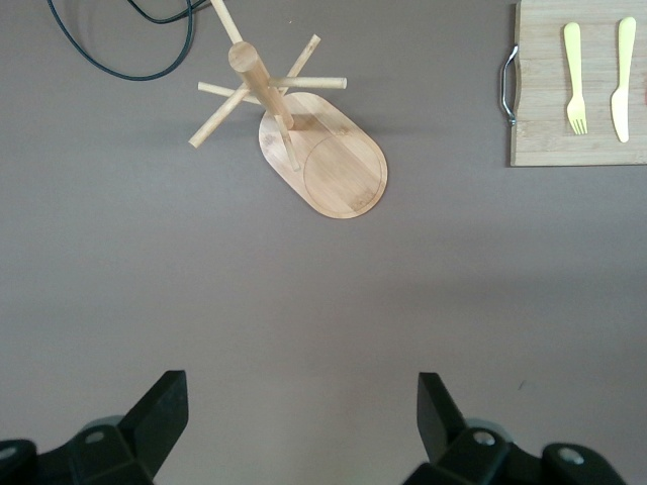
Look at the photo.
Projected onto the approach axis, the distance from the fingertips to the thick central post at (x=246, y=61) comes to 17.1 centimetres.
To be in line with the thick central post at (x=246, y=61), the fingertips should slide 5.6 centimetres to the left.
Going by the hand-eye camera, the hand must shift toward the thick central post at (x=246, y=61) up.
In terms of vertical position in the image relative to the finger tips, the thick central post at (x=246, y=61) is further up.
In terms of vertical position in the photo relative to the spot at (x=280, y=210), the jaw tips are further down.
